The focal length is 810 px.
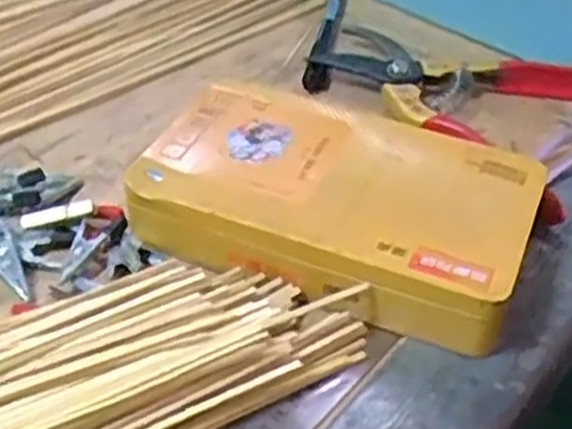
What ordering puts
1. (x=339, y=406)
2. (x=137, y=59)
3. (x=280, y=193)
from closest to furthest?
(x=339, y=406), (x=280, y=193), (x=137, y=59)

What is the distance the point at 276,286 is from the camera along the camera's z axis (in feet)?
1.219

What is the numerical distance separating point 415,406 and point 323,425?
0.130 ft

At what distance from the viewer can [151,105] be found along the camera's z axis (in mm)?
489

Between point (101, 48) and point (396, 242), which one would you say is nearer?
point (396, 242)

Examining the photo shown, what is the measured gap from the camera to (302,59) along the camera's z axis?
20.36 inches

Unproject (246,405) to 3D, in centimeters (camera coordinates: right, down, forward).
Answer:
(-1.6, 7.6, 32.4)

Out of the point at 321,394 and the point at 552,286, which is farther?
the point at 552,286

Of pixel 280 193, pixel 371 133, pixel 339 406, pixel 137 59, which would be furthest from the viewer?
pixel 137 59

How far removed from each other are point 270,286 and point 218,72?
192 mm

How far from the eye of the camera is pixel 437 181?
38.6cm

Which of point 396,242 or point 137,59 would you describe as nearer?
point 396,242

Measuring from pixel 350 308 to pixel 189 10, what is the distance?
0.289m

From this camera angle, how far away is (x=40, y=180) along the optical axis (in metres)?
0.417

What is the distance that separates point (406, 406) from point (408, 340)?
0.034m

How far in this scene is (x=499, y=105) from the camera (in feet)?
1.639

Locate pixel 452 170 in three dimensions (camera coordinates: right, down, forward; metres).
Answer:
(0.081, -0.022, 0.393)

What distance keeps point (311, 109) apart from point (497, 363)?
0.523ft

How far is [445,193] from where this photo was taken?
15.03 inches

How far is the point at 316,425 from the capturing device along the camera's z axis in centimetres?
32.9

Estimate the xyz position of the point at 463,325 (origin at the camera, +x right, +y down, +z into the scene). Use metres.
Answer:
(0.075, 0.047, 0.343)

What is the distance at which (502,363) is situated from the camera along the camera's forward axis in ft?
1.162
